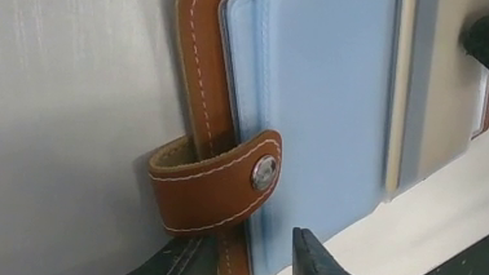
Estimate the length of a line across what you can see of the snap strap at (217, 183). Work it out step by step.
Real size ≈ 3.4 cm
Endpoints: (152, 189), (279, 179)
Size in the image = √((279 - 152)² + (189 - 179)²) = 127 px
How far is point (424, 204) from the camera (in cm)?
24.3
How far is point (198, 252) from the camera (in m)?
0.119
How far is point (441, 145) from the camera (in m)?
0.211
